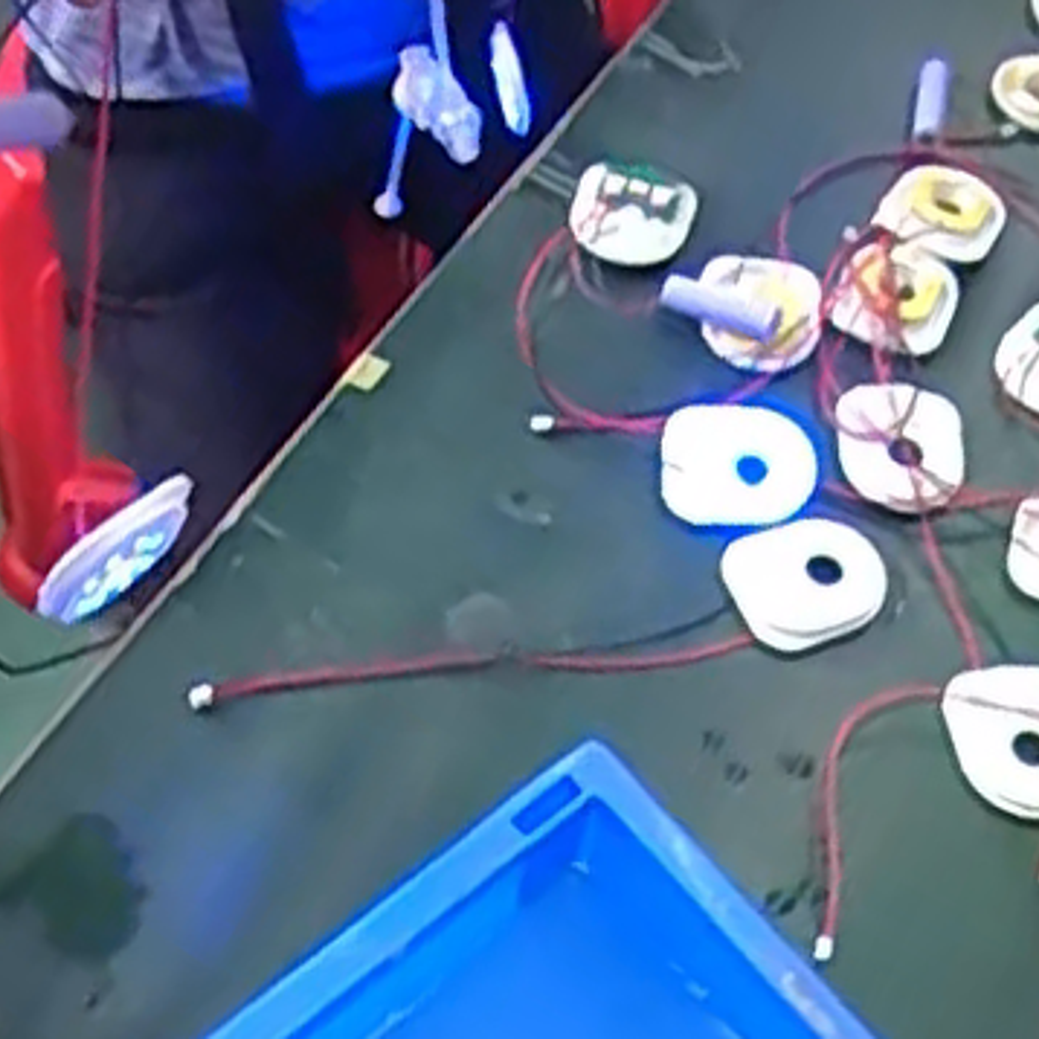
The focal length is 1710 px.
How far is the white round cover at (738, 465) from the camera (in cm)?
65.8
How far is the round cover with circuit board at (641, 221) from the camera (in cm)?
75.1
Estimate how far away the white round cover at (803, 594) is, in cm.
63.7
